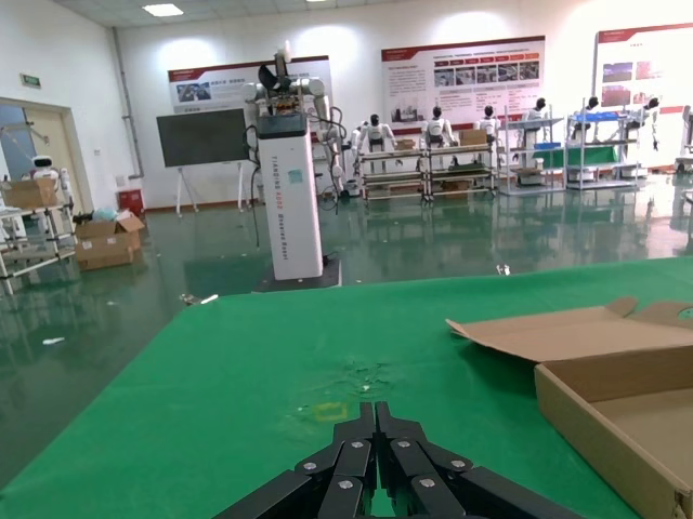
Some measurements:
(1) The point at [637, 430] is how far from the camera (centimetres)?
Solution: 42.7 cm
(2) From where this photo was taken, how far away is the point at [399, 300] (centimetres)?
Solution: 83.6 cm
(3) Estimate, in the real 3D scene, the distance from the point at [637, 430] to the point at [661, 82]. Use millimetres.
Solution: 7568 mm
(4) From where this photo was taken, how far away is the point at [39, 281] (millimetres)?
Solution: 3894 mm
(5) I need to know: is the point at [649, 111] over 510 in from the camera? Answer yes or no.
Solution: No
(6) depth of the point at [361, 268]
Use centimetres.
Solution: 348.3 cm
